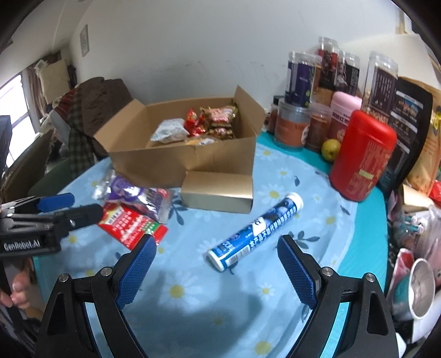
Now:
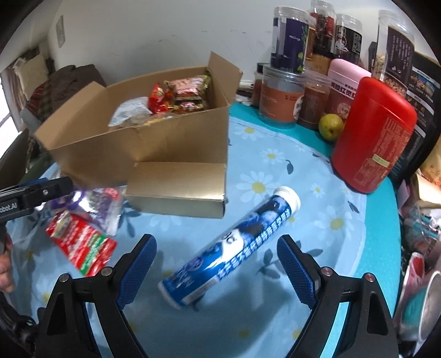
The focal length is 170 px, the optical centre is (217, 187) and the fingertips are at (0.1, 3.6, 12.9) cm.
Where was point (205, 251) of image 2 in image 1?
[241, 230]
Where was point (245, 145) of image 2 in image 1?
[264, 164]
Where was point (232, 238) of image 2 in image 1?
[258, 221]
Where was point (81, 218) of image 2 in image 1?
[135, 209]
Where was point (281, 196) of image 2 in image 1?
[290, 198]
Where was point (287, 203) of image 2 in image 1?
[293, 203]
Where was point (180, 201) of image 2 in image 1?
[222, 198]
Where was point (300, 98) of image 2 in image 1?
[306, 127]
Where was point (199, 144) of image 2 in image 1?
[234, 161]
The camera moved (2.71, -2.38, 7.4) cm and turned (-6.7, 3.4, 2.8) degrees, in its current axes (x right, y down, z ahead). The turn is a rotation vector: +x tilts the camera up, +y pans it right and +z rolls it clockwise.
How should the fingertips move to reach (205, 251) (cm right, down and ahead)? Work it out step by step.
In image 1: (241, 230)
Lens distortion: small
Corrected for the turn = (241, 230) rotated by (6.7, -3.4, -2.8) degrees = (232, 208)
Disparity in y = 208 - 251 = -43 px
Pixels from centre = 208 - 187 = 21 px
Depth = (focal length · move down - pixels from centre · move ahead) / disparity = (170 · (-2.38) - 21 · 7.4) / (-43) = (-404.6 - 155.4) / (-43) = -560 / (-43) = 13.0 cm
Right of the camera ≈ -1.0 cm
Down from the camera ≈ 5.2 cm
From the fingertips = (right, down, depth) - fingertips = (-1.0, 5.2, 13.0) - (0.1, 3.6, 12.9) = (-1.1, 1.6, 0.1) cm
If I closed now, would that point be between the fingertips? maybe
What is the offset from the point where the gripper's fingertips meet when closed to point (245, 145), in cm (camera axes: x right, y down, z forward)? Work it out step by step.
In image 1: (264, 164)
Lens distortion: small
Corrected for the turn = (264, 164) rotated by (6.7, -3.4, -2.8) degrees = (253, 142)
Disparity in x = 253 - 245 = 8 px, too small to triangulate
Depth ≈ 24.6 cm
Right of the camera ≈ 4.2 cm
Down from the camera ≈ -6.4 cm
From the fingertips = (right, down, depth) - fingertips = (4.2, -6.4, 24.6) - (0.1, 3.6, 12.9) = (4.1, -10.0, 11.7) cm
If I closed now, would that point be between the fingertips? no
